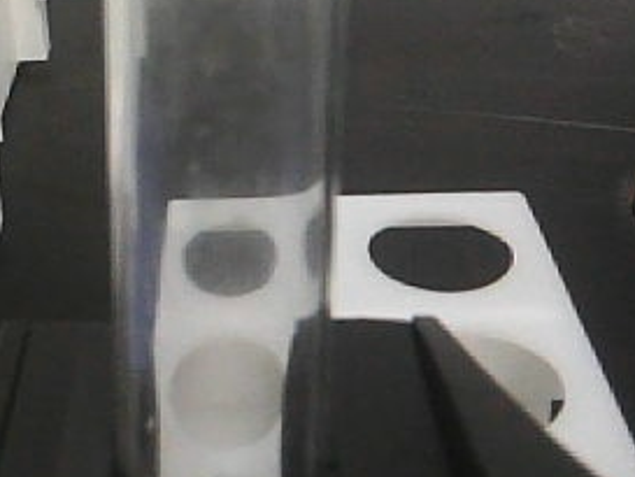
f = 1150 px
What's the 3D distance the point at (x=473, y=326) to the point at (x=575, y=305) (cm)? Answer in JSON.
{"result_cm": 3.3}
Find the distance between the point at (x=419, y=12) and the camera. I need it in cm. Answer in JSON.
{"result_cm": 51.9}
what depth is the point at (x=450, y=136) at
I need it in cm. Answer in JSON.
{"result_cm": 42.3}
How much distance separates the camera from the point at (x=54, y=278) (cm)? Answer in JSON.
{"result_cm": 34.7}
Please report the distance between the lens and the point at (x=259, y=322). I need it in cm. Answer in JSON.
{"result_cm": 9.3}
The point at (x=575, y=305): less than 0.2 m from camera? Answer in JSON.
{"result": false}
